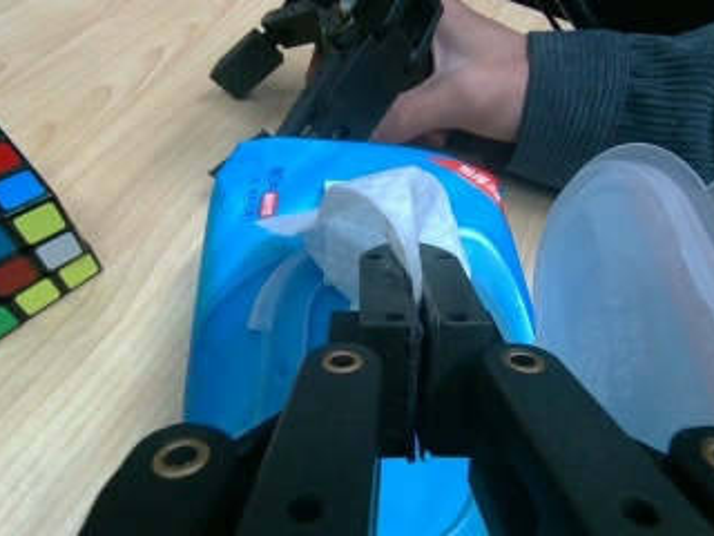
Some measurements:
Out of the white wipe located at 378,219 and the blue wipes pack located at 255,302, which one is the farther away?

The blue wipes pack is further.

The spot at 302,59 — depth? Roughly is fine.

That's 328 millimetres.

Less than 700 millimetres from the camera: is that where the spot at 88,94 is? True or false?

true

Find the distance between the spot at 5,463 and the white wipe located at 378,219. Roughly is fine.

~168 millimetres

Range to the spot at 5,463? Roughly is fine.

About 173 millimetres.

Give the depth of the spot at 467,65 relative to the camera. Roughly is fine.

225 millimetres from the camera.

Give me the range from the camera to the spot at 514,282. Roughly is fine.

Roughly 156 millimetres.

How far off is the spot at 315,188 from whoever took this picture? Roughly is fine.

It's about 165 millimetres away.

